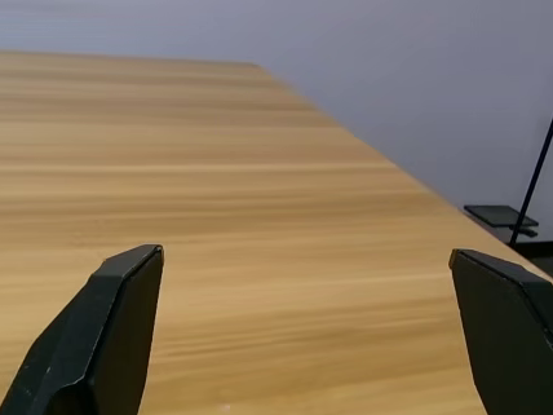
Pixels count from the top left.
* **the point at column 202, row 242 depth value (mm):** 343
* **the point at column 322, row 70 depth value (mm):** 1191
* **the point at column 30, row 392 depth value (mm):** 71
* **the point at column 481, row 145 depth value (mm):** 1456
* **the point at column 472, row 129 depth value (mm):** 1420
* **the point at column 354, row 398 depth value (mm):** 222
